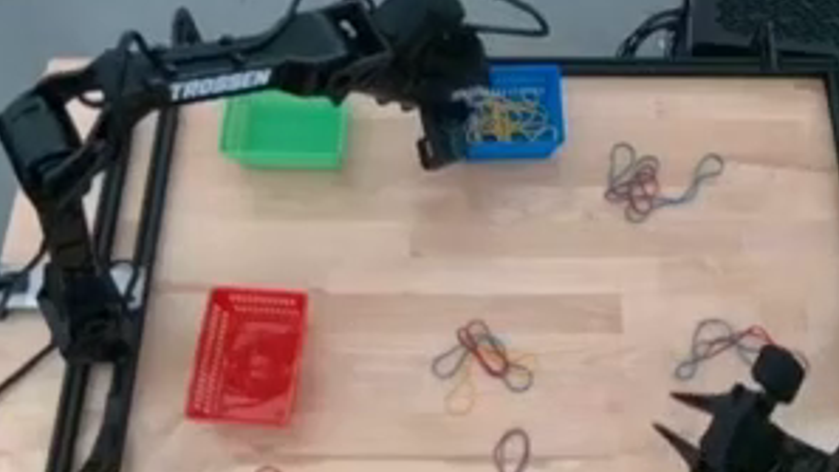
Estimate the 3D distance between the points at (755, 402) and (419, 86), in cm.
44.0
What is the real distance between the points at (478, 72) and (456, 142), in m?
0.079
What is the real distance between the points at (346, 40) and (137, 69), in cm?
18.5
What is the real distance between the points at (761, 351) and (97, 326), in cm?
65.8
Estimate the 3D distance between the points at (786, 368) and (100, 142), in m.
0.606
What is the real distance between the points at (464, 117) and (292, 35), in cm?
23.3
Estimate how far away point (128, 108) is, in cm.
71.0
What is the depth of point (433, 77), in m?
0.920
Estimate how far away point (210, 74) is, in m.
0.744
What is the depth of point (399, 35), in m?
0.849
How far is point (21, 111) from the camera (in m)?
0.714
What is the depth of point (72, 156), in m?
0.699
